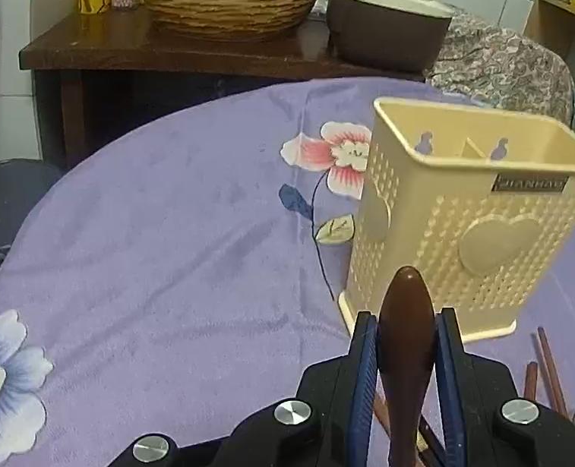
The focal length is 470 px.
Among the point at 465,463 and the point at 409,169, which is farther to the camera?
the point at 409,169

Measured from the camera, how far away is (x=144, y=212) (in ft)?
1.29

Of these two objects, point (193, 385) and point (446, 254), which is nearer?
point (446, 254)

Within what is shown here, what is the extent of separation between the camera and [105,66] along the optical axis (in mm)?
760

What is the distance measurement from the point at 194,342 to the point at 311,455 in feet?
0.76

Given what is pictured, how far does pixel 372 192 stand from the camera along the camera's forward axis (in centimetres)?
26.4

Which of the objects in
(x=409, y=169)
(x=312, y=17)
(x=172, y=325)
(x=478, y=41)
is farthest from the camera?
(x=312, y=17)

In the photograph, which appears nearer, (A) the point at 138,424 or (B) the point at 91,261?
(A) the point at 138,424

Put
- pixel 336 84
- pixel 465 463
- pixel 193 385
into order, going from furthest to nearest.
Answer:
pixel 336 84 → pixel 193 385 → pixel 465 463

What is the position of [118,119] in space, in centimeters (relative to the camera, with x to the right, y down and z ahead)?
(-43.1, -26.8, 108.7)

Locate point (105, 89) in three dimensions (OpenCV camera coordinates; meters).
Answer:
(-0.421, -0.302, 0.952)

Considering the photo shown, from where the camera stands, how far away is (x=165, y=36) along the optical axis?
817mm

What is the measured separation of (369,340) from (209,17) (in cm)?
80.0

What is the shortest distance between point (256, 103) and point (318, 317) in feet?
1.10

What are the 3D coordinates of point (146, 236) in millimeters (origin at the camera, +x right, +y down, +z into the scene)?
(-116, 4, 370)

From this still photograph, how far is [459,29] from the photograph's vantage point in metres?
0.89

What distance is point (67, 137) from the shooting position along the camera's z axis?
85.7 cm

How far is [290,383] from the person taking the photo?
0.918ft

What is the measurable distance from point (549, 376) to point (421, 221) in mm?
173

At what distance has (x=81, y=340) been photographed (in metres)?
0.28

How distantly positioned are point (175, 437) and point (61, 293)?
0.14m

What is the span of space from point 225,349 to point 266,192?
0.18 m

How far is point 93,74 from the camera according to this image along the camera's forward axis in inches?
33.53
